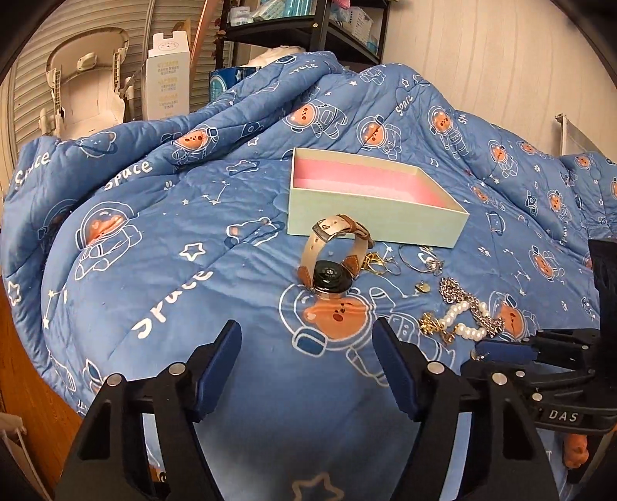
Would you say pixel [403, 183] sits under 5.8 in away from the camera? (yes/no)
No

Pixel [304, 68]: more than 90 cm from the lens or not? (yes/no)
No

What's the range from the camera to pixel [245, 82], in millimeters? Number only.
404

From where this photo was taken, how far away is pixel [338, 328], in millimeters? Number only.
148

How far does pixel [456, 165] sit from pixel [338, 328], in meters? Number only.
0.530

